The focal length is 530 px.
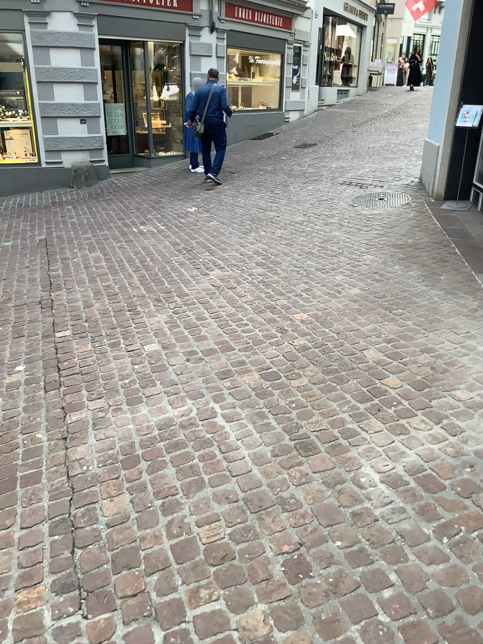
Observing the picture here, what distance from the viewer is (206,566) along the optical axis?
1775 millimetres

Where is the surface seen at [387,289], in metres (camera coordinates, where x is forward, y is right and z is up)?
(4.03, 1.11, 0.19)

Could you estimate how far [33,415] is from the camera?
277cm

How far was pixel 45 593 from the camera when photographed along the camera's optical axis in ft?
5.73

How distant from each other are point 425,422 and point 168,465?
1.17 meters

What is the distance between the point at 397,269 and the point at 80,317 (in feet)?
8.42

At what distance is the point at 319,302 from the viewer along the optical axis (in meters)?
3.89

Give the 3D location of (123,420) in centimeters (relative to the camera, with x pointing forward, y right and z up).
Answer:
(264, -58, -52)

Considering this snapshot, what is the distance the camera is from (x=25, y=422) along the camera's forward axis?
8.87ft

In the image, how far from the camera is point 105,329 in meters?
3.73

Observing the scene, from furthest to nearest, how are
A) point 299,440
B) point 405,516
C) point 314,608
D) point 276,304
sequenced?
point 276,304
point 299,440
point 405,516
point 314,608

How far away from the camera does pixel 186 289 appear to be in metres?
4.36

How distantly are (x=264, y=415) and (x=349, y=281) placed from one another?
6.41ft

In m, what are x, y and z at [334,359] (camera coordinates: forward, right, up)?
(3.06, 0.54, -0.26)

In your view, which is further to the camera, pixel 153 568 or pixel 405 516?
pixel 405 516

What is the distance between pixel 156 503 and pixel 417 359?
5.54ft

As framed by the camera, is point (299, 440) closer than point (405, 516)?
No

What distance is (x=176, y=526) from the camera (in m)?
1.95

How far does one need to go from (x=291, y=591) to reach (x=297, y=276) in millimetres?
3012

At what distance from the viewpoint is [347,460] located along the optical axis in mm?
2223

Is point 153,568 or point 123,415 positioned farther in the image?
point 123,415

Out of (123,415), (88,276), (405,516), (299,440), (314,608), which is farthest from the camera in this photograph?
(88,276)

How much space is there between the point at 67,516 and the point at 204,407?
85cm
